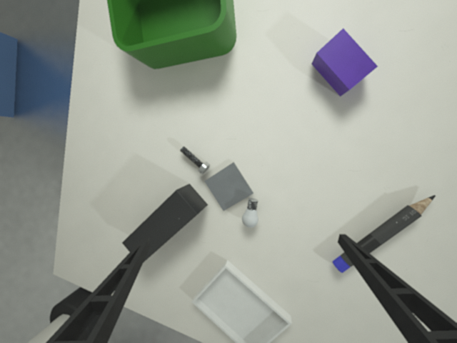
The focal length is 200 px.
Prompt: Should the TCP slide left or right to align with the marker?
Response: Right!

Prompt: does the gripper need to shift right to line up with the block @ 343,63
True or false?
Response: true

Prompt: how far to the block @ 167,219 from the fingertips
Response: roughly 18.8 cm

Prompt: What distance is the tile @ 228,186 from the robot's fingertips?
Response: 17.9 cm from the fingertips.

